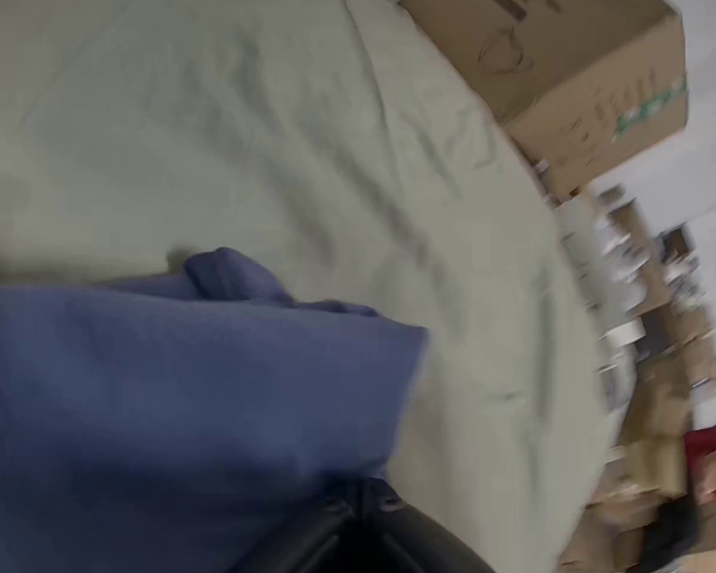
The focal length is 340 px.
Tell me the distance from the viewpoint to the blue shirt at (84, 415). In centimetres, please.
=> 7.0 cm.
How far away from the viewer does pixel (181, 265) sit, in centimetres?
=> 10.4 cm.
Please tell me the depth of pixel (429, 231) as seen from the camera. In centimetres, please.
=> 20.9 cm.
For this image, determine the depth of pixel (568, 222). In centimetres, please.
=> 59.3 cm.
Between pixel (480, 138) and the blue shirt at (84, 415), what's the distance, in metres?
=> 0.469 m.
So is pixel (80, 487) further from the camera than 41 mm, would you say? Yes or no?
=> Yes.
